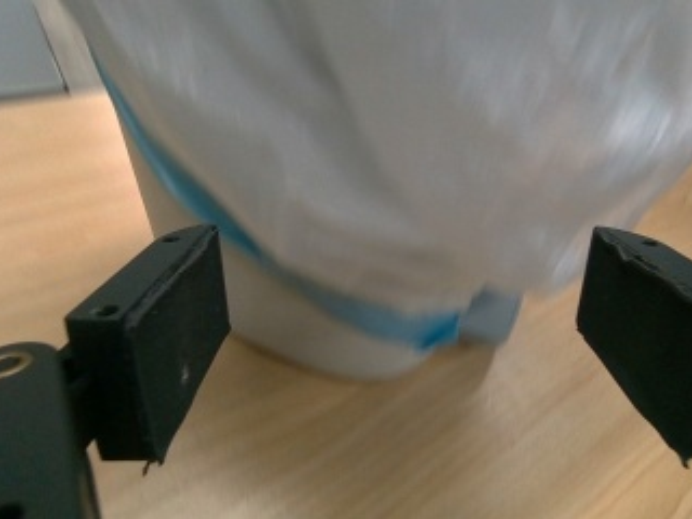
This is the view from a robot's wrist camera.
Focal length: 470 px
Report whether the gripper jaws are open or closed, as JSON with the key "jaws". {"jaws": "open"}
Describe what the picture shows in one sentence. A pale container with whitish plastic draped over it and a blue band around it stands on a light wood-grain surface, with two black gripper jaws in front.
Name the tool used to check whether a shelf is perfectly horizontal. A spirit level
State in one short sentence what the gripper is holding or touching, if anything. The gripper's jaws are open and not holding anything.
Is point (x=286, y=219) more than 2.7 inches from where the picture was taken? Yes
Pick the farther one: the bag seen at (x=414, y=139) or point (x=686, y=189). Point (x=686, y=189)
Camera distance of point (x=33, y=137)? 15.2 inches
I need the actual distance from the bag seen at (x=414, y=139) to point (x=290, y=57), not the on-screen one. 1.5 inches
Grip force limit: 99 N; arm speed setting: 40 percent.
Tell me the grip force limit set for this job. 99 N
